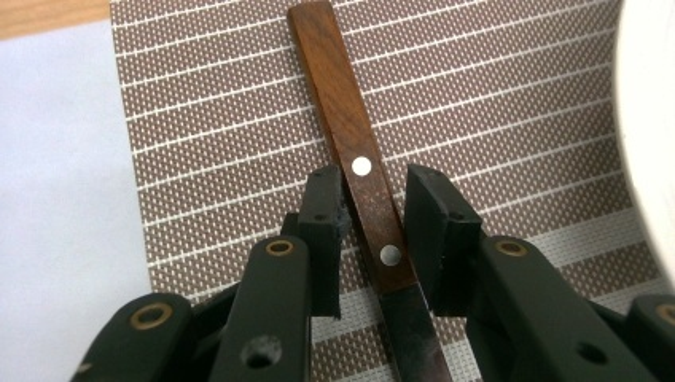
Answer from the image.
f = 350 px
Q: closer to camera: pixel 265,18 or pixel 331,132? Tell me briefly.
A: Looks like pixel 331,132.
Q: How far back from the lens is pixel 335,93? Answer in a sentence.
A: It's roughly 100 mm from the lens.
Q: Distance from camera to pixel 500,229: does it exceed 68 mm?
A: yes
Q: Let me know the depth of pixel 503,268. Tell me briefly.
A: Looks like 63 mm.
